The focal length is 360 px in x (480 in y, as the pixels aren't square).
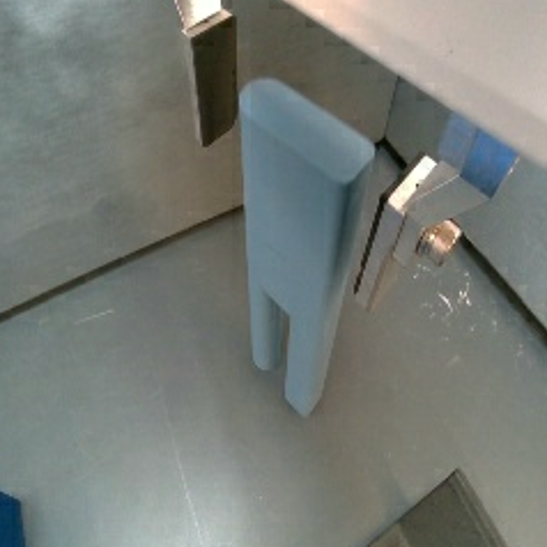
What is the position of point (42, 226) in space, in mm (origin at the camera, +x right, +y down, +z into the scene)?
(-170, -26, 257)

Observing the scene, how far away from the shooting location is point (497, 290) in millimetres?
280

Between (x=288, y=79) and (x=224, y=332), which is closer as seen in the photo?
(x=224, y=332)

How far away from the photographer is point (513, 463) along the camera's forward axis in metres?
0.22

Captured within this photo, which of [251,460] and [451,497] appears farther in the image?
[251,460]

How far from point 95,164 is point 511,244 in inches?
12.40

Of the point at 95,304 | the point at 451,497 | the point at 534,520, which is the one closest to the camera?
the point at 451,497

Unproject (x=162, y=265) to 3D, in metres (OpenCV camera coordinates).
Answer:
(-0.089, -0.005, 0.286)

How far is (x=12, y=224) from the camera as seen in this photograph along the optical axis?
9.86 inches

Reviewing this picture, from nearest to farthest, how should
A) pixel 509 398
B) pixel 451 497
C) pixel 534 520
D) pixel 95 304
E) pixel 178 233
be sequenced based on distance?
pixel 451 497 → pixel 534 520 → pixel 509 398 → pixel 95 304 → pixel 178 233

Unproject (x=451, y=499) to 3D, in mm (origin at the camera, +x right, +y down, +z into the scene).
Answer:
(90, 86, 183)

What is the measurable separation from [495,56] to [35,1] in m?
0.29

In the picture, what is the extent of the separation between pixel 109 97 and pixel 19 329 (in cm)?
14.5

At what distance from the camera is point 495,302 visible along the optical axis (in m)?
0.28

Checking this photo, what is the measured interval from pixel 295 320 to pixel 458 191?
9.7cm

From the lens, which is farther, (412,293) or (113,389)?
(412,293)

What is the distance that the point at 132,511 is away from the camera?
0.20 meters

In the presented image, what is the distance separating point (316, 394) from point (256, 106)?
0.13 metres

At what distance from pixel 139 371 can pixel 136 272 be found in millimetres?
65

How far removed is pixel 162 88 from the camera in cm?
27.4

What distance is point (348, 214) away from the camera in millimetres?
121

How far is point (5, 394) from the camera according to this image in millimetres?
235

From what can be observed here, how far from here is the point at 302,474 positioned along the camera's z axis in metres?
0.22
